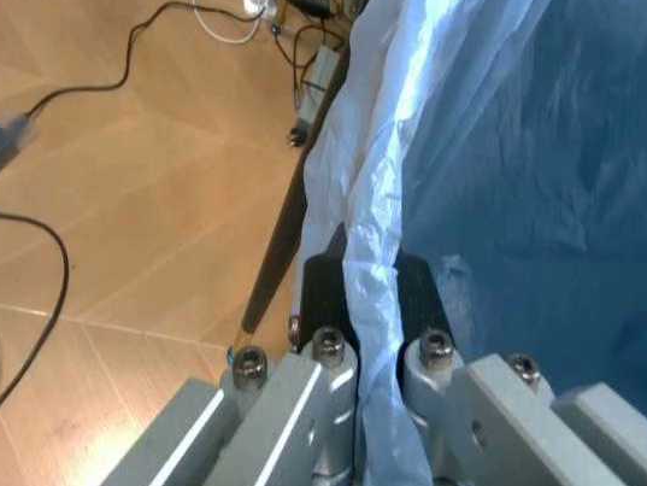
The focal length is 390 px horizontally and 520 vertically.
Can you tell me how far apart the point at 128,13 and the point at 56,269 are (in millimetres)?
560

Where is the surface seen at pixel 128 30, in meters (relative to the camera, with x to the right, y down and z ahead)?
(-0.484, -0.396, 0.975)

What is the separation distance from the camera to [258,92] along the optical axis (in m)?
1.031

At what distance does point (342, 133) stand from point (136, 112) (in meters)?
0.883

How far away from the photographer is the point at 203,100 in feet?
3.152

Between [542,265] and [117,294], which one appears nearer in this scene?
[542,265]

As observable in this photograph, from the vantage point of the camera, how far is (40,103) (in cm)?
81.8

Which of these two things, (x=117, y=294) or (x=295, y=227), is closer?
(x=295, y=227)

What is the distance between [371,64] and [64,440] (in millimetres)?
685

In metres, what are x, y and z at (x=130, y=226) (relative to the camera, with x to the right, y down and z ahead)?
(-0.379, -0.025, 0.773)

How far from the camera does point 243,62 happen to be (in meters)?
1.059

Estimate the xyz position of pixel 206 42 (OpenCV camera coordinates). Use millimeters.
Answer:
(-309, -400, 1045)

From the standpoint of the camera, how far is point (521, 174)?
20.7 cm

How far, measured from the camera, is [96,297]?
0.700 meters

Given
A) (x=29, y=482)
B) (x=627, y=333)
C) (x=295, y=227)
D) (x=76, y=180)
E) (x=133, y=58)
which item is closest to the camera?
(x=627, y=333)

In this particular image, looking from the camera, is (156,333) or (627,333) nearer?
(627,333)

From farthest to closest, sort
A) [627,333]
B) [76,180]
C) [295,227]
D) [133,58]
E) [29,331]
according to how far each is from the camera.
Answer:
[133,58], [76,180], [29,331], [295,227], [627,333]

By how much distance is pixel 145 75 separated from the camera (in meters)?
0.936

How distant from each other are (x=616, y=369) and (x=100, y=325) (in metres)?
0.729

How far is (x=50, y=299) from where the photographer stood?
2.209 feet

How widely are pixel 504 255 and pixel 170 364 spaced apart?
0.619 meters

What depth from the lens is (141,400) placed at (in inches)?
25.84

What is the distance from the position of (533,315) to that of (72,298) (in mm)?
728
